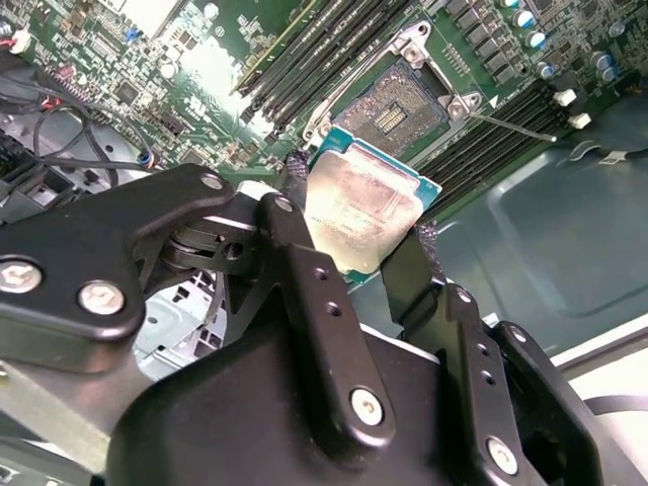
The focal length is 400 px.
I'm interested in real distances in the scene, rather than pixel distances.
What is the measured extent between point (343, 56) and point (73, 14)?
0.529 feet

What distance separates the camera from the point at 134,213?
8.1 centimetres

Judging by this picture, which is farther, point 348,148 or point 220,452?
point 348,148

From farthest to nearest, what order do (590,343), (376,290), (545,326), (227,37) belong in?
(376,290), (227,37), (545,326), (590,343)

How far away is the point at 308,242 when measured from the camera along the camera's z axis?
3.96 inches

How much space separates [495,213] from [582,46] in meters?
0.111

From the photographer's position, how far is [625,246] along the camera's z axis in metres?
0.195

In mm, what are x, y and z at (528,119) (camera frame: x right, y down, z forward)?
(134, -79, 260)

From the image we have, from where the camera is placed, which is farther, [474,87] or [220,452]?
[474,87]

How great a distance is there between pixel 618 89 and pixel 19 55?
1.234ft

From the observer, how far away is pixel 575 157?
252mm

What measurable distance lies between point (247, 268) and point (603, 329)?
15.5 centimetres

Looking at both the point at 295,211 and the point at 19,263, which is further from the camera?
the point at 295,211

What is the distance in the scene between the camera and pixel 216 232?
100 mm

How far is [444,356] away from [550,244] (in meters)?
0.167

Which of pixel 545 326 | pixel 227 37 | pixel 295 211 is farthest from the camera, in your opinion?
pixel 227 37

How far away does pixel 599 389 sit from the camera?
0.315 m

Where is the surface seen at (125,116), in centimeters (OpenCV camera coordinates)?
(-13.4, -8.4, 27.0)

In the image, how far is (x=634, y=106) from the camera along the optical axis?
9.50 inches

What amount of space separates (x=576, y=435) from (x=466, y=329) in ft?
0.102

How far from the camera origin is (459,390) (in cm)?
8.1

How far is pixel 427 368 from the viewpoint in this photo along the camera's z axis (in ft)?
0.294

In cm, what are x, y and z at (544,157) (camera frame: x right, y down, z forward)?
(15.3, -5.8, 27.5)
